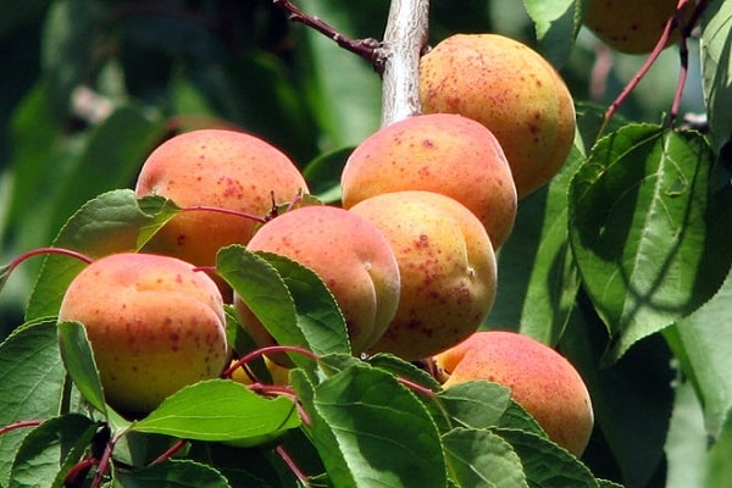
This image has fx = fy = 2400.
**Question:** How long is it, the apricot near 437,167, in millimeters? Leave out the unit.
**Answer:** 47

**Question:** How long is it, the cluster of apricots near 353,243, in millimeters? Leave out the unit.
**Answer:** 144

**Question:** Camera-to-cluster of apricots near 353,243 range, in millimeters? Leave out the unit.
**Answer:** 620

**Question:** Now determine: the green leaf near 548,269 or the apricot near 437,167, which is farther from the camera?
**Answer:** green leaf

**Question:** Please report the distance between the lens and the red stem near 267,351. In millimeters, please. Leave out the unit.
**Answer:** 608

